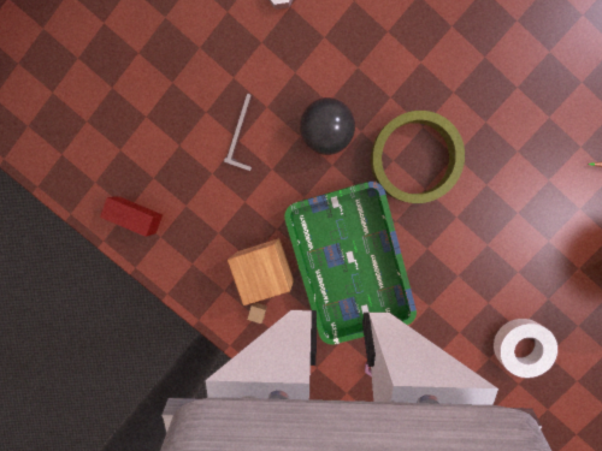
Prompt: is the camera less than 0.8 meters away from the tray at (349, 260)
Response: yes

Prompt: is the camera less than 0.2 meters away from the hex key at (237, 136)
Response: no

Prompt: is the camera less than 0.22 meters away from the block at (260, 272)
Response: no

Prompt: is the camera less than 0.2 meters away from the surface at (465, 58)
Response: no

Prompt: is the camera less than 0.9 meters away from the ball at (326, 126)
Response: yes

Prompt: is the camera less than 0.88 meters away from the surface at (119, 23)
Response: yes

